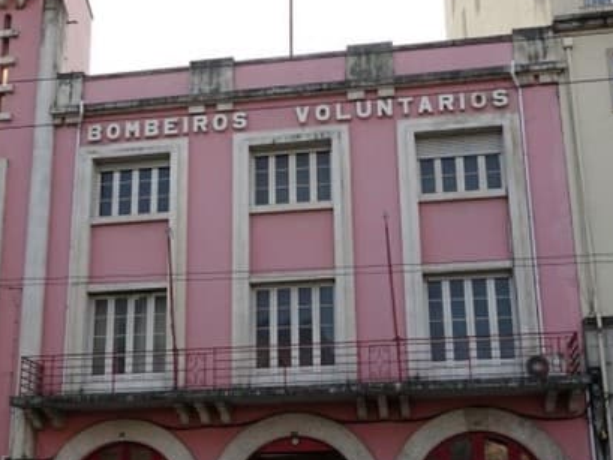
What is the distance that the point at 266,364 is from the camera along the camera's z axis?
18149 mm

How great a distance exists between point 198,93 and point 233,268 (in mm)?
4309

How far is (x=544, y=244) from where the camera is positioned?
18157 millimetres

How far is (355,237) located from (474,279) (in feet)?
8.46

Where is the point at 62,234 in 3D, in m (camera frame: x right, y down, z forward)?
(-5.41, 0.10, 19.67)

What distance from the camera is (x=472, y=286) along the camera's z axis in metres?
18.4

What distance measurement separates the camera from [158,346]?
18.7 metres

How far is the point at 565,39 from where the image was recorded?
19.7m

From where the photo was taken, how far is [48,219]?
19.8 metres

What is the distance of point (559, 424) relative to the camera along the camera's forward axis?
55.7 ft

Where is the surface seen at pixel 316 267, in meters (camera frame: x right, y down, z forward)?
(0.21, 0.79, 18.74)

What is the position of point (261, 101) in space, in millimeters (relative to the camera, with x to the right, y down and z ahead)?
(-1016, -2870, 20236)

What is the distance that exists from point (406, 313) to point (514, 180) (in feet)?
11.8

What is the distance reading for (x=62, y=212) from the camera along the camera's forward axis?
19889 mm

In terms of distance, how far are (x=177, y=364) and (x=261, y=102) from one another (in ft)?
20.4

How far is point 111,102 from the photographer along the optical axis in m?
20.6

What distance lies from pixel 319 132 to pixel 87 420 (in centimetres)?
791

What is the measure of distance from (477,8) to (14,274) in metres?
14.9
